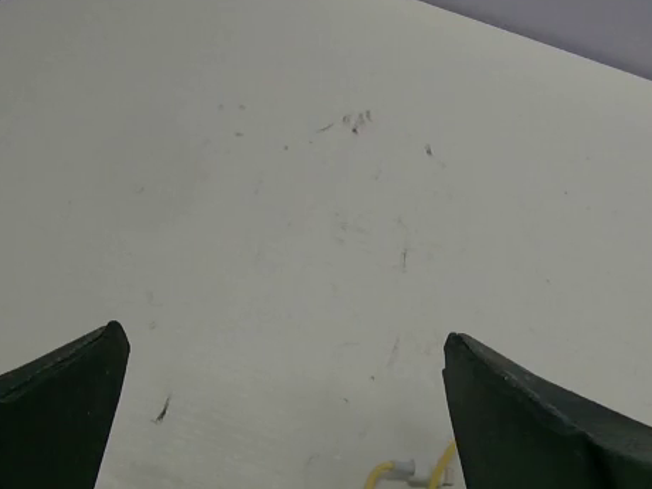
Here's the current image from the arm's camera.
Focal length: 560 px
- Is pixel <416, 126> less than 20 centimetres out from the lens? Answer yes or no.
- No
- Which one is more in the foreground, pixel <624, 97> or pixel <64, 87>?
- Pixel <64, 87>
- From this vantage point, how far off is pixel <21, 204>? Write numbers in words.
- Twenty-seven centimetres
